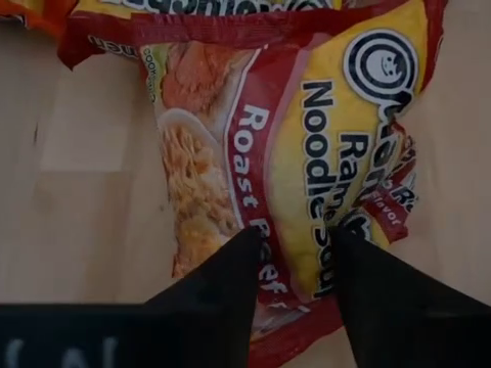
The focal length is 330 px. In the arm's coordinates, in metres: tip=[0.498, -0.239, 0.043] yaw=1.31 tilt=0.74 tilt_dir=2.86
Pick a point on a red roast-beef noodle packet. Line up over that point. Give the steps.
Red roast-beef noodle packet: at (286, 133)
Going straight down, the gripper lands at: (299, 244)
Offset right in the picture ~ -0.005 m
Offset up in the picture ~ 0.024 m
Picture right, in the arm's axes = (cos(yaw), sin(yaw)) = (cos(1.31), sin(1.31)) = (0.258, 0.966)
Picture up, in the arm's axes = (-sin(yaw), cos(yaw)) = (-0.966, 0.258)
Move = offset right * picture right + offset up * picture up = -0.005 * (0.258, 0.966) + 0.024 * (-0.966, 0.258) = (-0.024, 0.001) m
New position = tip + move = (0.498, -0.239) + (-0.024, 0.001) = (0.474, -0.238) m
Distance to move = sqrt((-0.024)**2 + 0.001**2) = 0.024 m
Already lined up (within 0.02 m)? 0.024 >= 0.02, so no
